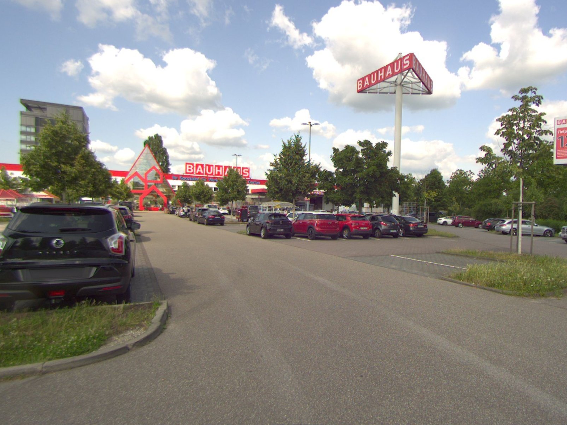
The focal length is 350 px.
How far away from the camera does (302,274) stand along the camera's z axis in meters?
7.80

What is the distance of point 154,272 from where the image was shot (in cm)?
825

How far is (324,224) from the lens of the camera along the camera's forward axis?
63.8 feet

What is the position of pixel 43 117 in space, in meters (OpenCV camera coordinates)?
(-11.73, -4.50, 18.06)

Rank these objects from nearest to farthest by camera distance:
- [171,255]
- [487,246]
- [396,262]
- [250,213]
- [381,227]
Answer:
[396,262] < [171,255] < [487,246] < [381,227] < [250,213]

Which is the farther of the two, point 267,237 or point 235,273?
point 267,237

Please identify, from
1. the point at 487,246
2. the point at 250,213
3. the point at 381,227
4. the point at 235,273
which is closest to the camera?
the point at 235,273

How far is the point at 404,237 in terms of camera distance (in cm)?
2043

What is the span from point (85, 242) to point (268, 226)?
14234 millimetres

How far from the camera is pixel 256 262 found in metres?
9.66

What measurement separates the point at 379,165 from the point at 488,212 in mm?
42027

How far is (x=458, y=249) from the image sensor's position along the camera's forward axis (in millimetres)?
13355

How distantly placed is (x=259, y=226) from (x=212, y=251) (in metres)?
7.97

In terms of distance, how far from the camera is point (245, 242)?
49.7ft

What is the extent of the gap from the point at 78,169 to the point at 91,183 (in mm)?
17893

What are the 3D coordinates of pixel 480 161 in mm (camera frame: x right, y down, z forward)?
(7523, -1883, 12868)

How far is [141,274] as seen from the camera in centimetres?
816

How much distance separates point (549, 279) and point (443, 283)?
85.3 inches

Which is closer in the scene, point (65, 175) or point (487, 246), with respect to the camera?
point (487, 246)

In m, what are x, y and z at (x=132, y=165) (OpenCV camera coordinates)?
(-34.08, -10.10, 81.81)

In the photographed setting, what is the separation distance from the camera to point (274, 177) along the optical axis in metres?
23.8

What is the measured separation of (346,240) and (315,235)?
3.16m

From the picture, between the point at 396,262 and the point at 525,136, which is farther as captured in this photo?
the point at 525,136
